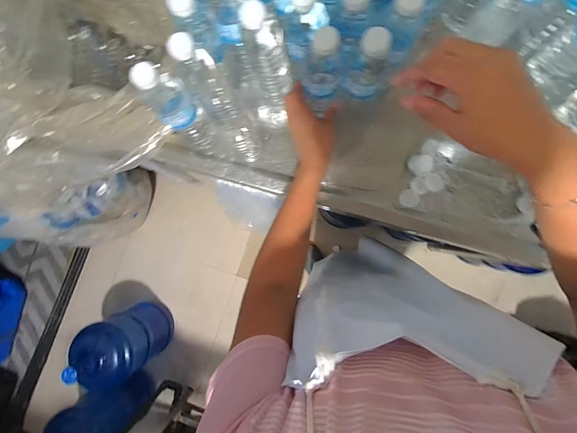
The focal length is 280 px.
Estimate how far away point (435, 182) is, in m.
0.50
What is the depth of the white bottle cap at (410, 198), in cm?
51.2
